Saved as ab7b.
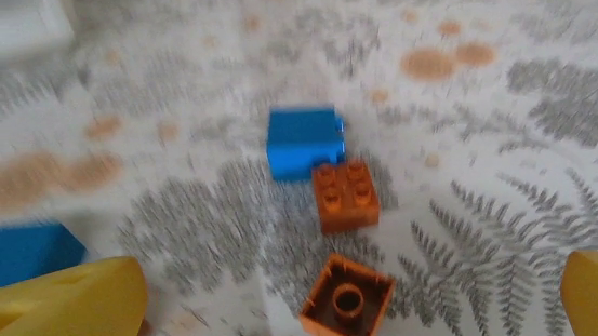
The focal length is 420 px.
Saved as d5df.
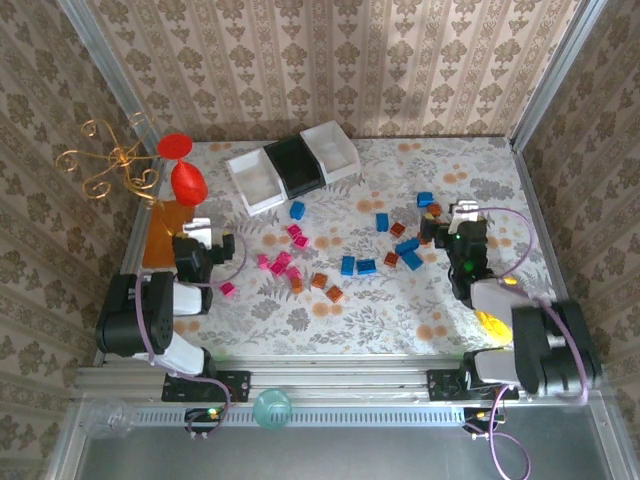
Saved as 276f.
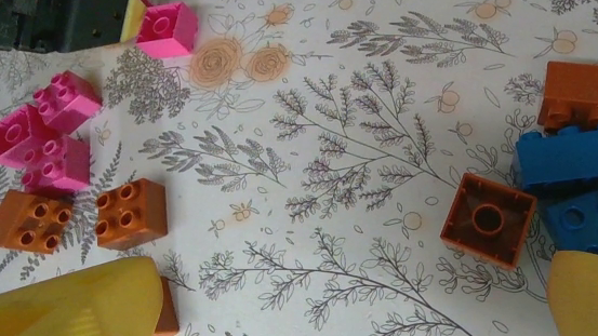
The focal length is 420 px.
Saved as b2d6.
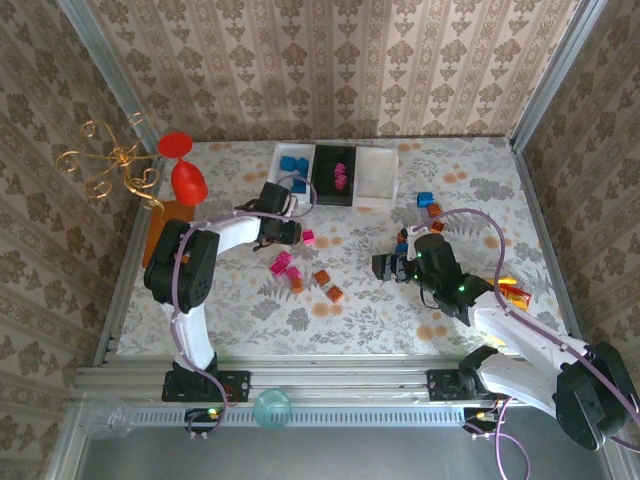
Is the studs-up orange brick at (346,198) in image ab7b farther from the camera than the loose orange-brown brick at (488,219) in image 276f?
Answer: yep
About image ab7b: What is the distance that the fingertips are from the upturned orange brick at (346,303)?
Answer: 4.2 in
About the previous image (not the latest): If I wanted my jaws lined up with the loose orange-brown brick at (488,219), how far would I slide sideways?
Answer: 2.4 in to the right
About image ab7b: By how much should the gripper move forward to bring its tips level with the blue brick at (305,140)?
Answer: 5.4 in
